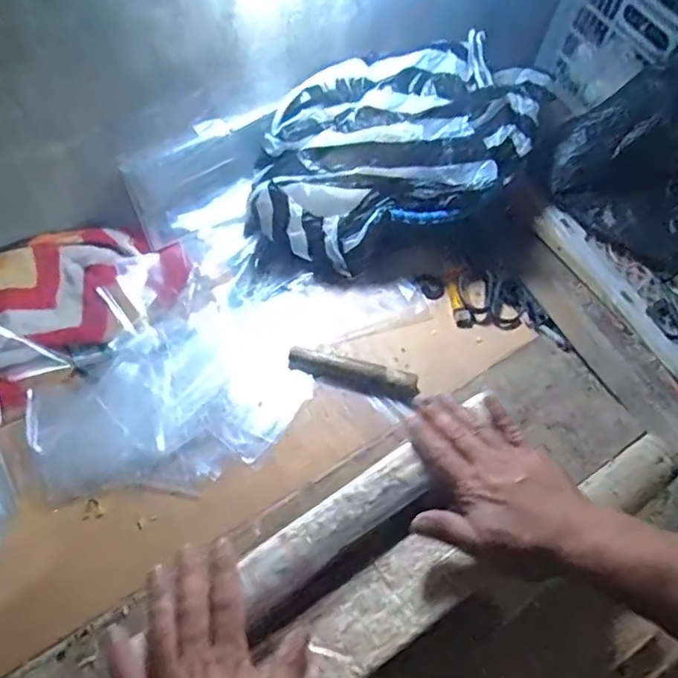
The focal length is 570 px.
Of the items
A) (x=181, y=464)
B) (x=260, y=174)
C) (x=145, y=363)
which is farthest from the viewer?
(x=260, y=174)

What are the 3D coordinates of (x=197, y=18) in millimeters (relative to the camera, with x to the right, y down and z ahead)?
(-141, -319, 574)

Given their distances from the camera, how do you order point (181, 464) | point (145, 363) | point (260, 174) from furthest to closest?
1. point (260, 174)
2. point (145, 363)
3. point (181, 464)

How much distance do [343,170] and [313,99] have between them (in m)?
0.10

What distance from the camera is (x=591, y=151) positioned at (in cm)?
68.7

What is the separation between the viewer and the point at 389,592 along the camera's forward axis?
0.46 meters

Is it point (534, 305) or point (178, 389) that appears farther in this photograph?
point (534, 305)

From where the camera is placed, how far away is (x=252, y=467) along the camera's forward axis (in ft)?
1.94

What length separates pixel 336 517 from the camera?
460mm

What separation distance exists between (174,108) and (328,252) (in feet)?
0.76

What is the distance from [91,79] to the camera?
0.57m

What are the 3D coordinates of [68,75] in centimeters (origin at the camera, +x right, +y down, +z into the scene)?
(-26.3, -25.6, 55.8)

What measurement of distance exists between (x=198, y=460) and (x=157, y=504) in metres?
0.06

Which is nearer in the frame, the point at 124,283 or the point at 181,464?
the point at 181,464

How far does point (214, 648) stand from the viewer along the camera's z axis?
0.40 metres

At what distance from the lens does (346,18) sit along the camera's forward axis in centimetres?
66.4

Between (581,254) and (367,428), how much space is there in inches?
13.96

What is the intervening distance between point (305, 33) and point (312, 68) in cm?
4.6

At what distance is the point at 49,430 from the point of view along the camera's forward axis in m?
0.59

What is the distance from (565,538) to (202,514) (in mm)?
334

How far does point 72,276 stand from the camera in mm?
664

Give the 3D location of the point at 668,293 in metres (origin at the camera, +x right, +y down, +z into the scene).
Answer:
(0.398, -0.055, 0.694)
